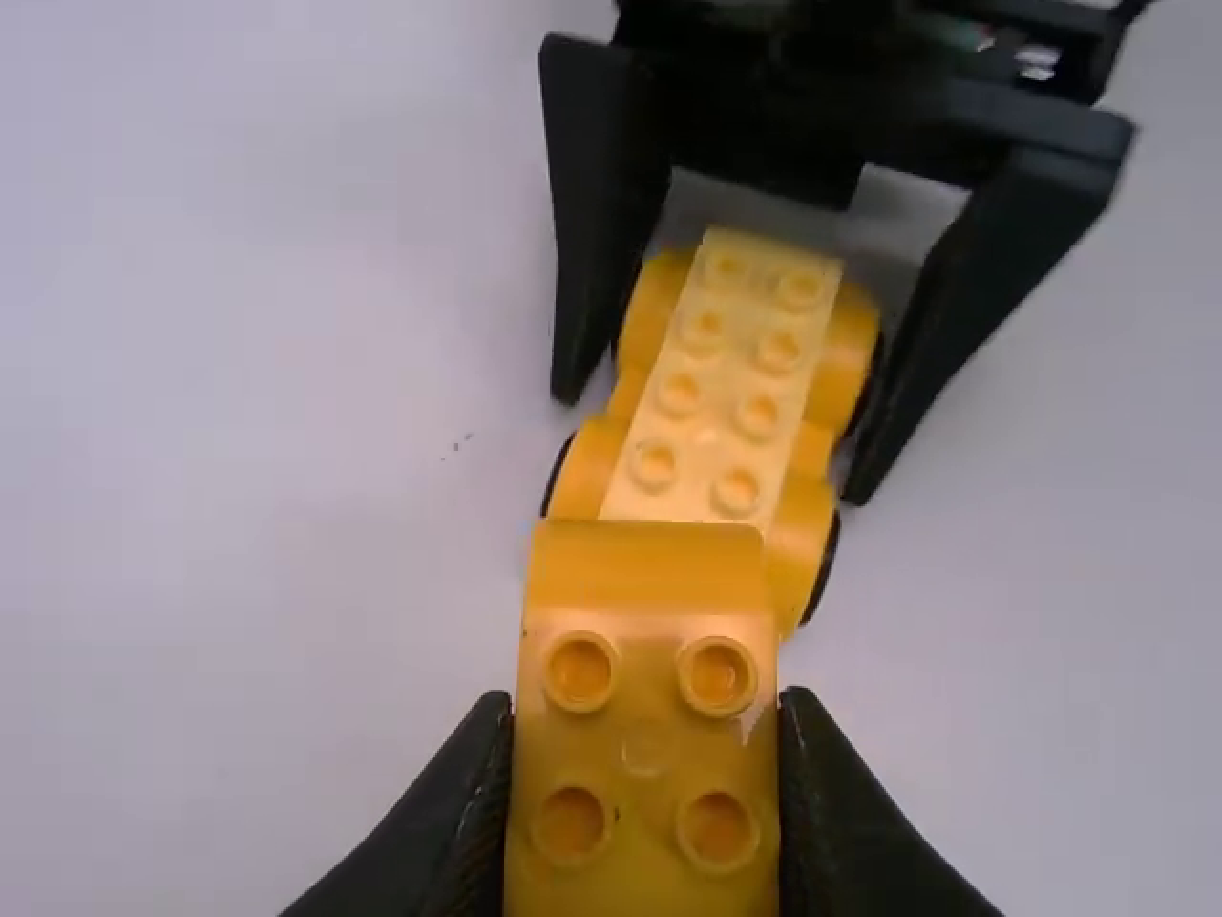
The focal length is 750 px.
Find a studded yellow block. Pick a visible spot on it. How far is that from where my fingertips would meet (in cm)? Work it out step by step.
Where the fingertips would meet: at (631, 736), depth ~ 9.5 cm
Studded yellow block: at (642, 801), depth ~ 8.4 cm
Forward = object depth - fingertip depth = 8.4 - 9.5 = -1.1 cm
Right of the fingertips ~ 0.1 cm
Down from the fingertips ~ 0.3 cm
Total distance = sqrt(forward**2 + right**2 + down**2) = sqrt((-1.1)**2 + 0.1**2 + 0.3**2) = 1.1 cm
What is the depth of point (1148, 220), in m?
0.22
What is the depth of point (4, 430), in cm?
19.3
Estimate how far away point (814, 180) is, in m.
0.19
